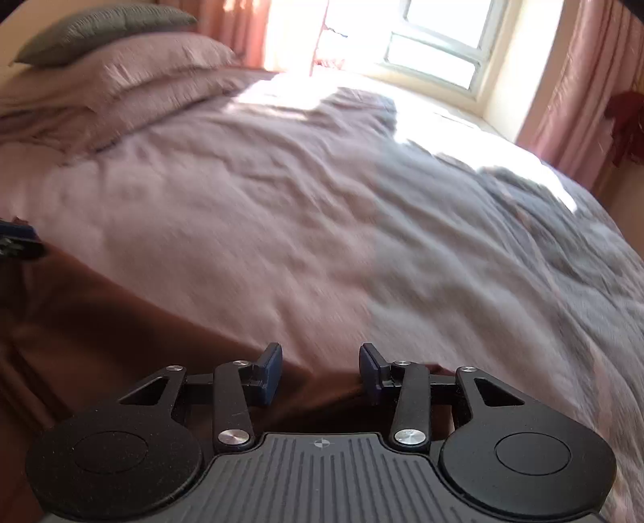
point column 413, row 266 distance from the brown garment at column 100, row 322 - 26.4 cm
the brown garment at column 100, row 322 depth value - 16.5 cm
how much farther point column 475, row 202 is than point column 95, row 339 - 23.4 cm
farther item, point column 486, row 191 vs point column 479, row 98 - point column 479, row 98
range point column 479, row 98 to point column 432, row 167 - 198.1 cm
